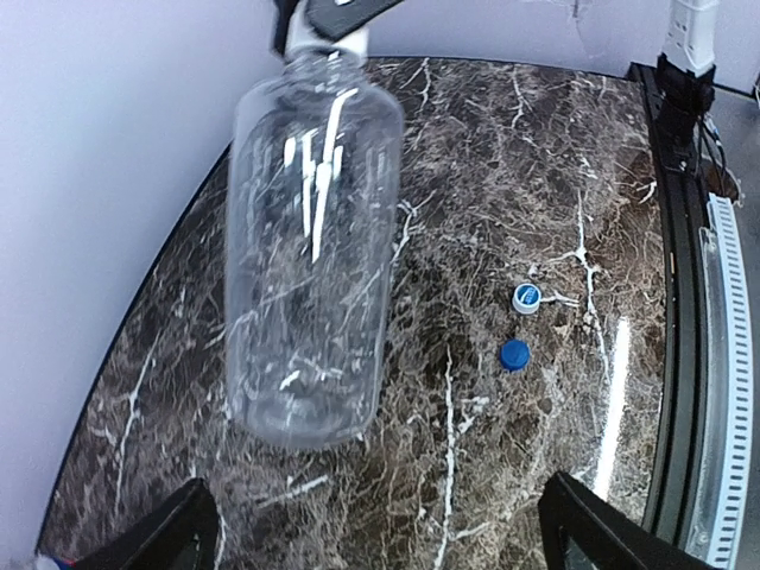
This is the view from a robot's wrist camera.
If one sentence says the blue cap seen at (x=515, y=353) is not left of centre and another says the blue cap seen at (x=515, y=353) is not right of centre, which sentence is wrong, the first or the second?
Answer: the second
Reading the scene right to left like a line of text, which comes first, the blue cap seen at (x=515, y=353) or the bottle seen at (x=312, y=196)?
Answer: the blue cap
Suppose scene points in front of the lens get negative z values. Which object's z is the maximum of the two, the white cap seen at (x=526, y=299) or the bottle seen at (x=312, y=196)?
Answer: the bottle
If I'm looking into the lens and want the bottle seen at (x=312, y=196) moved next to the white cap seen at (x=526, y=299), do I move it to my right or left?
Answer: left
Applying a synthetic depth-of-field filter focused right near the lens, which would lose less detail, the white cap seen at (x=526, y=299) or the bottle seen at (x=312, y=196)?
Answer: the bottle
